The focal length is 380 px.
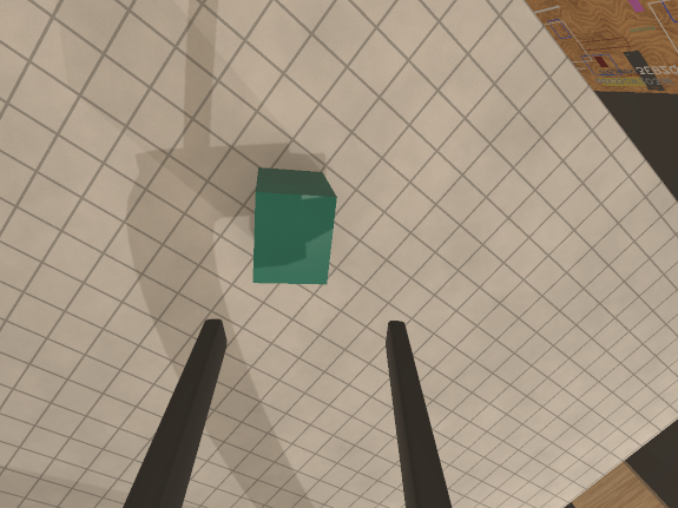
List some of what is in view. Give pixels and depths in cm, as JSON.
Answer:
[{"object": "block", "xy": [293, 226], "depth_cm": 20.8}]

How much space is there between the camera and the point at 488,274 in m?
0.321

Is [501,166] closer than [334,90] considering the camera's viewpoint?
No

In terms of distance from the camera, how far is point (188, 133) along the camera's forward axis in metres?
0.236

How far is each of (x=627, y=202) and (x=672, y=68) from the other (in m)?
0.556

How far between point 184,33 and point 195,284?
0.165 metres

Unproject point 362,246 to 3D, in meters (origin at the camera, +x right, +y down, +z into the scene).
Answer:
(0.018, -0.006, 0.290)

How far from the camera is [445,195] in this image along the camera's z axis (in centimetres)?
28.4

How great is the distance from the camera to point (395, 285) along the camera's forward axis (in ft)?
1.018

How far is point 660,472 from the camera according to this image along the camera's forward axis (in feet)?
6.118

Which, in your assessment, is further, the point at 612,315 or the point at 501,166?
the point at 612,315

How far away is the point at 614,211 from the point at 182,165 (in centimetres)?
33.9

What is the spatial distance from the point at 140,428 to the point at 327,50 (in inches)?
13.24

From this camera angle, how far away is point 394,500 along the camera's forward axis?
0.429 metres

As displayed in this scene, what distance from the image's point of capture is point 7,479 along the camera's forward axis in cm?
32.7

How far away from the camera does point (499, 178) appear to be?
28.5 cm

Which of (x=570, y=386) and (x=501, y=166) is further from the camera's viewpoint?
(x=570, y=386)

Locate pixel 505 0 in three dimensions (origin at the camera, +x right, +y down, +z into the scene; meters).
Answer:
(0.104, -0.159, 0.235)
